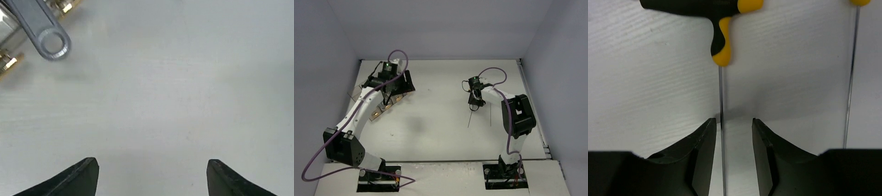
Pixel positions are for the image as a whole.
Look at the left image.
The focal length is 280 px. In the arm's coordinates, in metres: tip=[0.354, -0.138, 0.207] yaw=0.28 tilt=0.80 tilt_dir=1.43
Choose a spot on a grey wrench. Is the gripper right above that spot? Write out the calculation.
Grey wrench: at (28, 11)
Spot straight below the gripper: (96, 121)
Error right in the picture ≈ -0.060 m
Error up in the picture ≈ 0.097 m
Picture right, in the arm's axes = (cos(yaw), sin(yaw)) = (cos(0.28), sin(0.28)) = (0.961, 0.276)
Picture up, in the arm's axes = (-sin(yaw), cos(yaw)) = (-0.276, 0.961)
Move = error right × picture right + error up × picture up = -0.060 × (0.961, 0.276) + 0.097 × (-0.276, 0.961) = (-0.084, 0.077) m
Target = tip + move = (0.354, -0.138) + (-0.084, 0.077) = (0.270, -0.061) m
Length of the move = √((-0.084)² + 0.077²) = 0.114 m
Lined up (within 0.02 m)? 0.114 ≥ 0.02, so no
